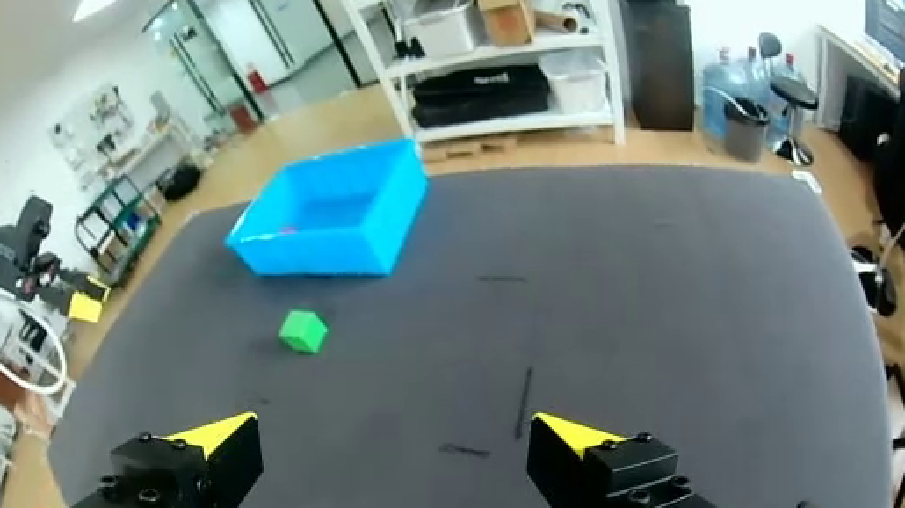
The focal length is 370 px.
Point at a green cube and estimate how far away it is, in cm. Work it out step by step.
Position in the image: (301, 333)
Opposite edges: (282, 320), (323, 341)
Size in pixels = sqrt((323 - 282)^2 + (341 - 320)^2) = 46 px
Real size ≈ 4.7 cm
Depth = focal length * real size / size in pixels = 370 * 4.7 / 46 = 37.8 cm
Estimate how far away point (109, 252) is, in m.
2.895
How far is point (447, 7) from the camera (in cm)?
123.8
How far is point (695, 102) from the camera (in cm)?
127.6
